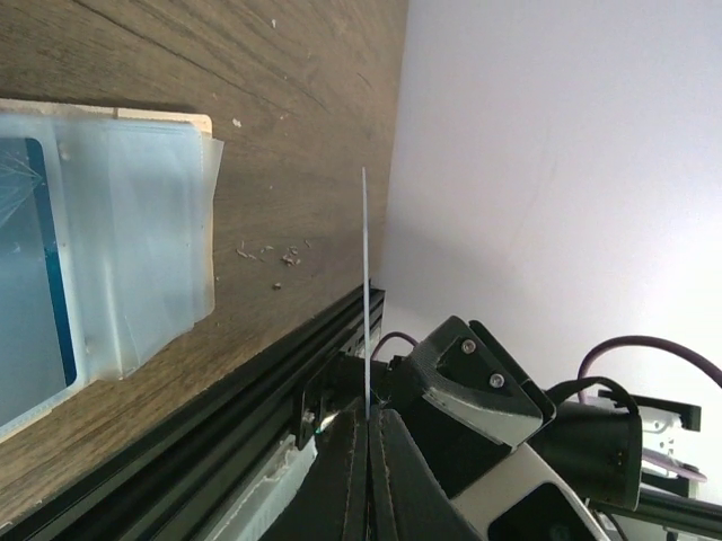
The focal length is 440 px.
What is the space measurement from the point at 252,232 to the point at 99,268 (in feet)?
0.440

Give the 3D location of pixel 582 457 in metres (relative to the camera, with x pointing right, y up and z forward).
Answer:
(0.130, -0.109, 0.261)

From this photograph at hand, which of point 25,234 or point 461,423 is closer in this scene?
point 25,234

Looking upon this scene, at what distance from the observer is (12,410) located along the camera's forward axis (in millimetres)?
141

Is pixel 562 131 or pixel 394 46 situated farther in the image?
pixel 562 131

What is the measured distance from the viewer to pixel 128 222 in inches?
6.85

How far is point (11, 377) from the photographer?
0.450 ft

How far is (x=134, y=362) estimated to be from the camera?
0.613 feet

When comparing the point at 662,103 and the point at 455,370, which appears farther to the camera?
the point at 662,103

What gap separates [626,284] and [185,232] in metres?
0.693

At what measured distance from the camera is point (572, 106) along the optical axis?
2.232 feet

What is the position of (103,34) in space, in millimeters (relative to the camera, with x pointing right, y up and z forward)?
(-96, 88, 160)

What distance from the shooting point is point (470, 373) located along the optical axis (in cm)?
21.5

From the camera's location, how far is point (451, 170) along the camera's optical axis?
2.408 ft

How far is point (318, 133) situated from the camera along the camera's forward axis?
0.384 meters

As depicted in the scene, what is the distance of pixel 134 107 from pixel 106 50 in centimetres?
2.3

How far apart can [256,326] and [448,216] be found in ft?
1.635

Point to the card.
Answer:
[367,293]
